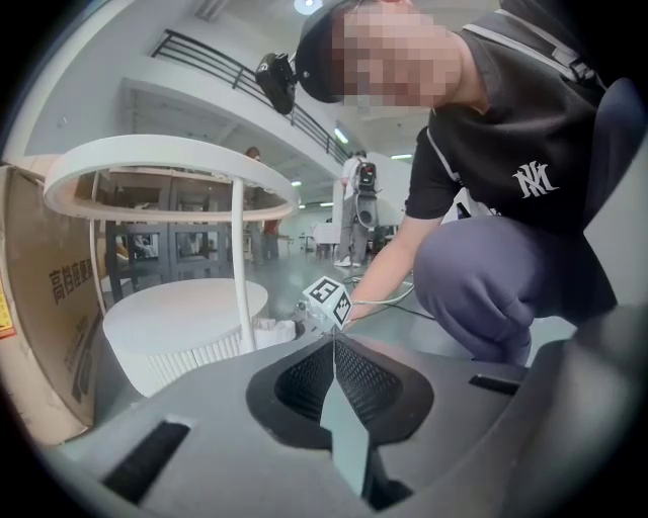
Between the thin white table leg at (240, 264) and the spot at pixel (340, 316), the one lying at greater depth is the spot at pixel (340, 316).
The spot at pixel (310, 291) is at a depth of 322 millimeters.
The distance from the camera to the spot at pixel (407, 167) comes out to 3637 millimeters.
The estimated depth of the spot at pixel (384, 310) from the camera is 734 millimeters.
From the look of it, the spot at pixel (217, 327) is 240 millimeters from the camera.
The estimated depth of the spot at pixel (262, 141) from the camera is 2554 millimeters.
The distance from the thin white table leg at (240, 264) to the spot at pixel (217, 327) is 177 millimeters.
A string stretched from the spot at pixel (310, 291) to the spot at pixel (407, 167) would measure 4761 millimeters.
